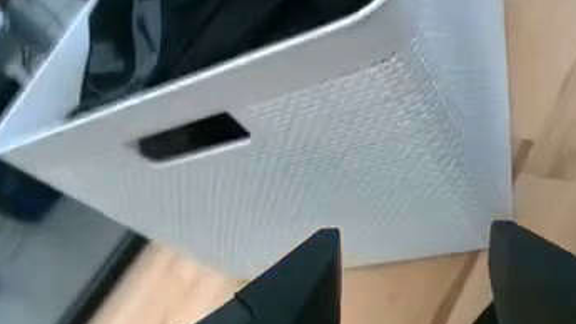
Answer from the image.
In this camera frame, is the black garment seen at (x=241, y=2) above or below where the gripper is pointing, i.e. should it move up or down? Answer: It's up.
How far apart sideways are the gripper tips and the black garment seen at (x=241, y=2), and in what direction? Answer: That's 80 millimeters left.
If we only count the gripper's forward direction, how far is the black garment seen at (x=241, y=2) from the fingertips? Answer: Something like 224 millimeters.
